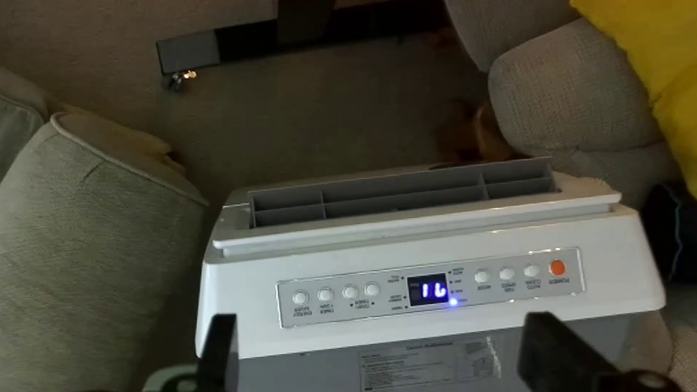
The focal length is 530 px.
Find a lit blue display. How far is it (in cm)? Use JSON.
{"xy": [427, 289], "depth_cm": 53.8}
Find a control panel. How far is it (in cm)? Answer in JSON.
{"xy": [385, 307], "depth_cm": 53.9}
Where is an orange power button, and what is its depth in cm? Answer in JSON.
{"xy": [555, 268], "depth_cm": 53.7}
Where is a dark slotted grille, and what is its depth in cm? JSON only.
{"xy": [403, 196], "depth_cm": 59.8}
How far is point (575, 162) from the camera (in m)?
0.880
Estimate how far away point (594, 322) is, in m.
0.548
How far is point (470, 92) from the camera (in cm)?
129.9
